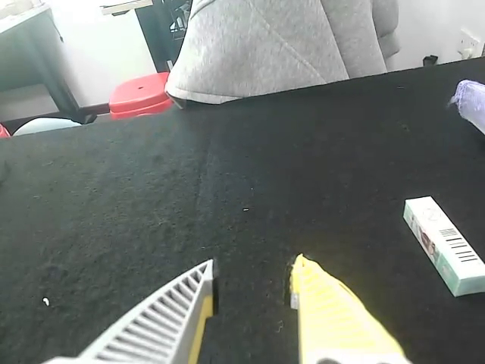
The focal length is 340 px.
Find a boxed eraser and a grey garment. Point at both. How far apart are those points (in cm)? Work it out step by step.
Boxed eraser: at (443, 243), depth: about 19.3 cm
Grey garment: at (280, 45), depth: about 37.0 cm
Gap in the image plane: about 19.1 cm
Depth gap = 37.0 - 19.3 = 17.7 cm
Straight-line distance = sqrt(gap in the image plane^2 + depth gap^2) = sqrt(19.1^2 + 17.7^2) = 26.0 cm
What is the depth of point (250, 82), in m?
0.387
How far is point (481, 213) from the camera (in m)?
0.221
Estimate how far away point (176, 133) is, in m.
0.349
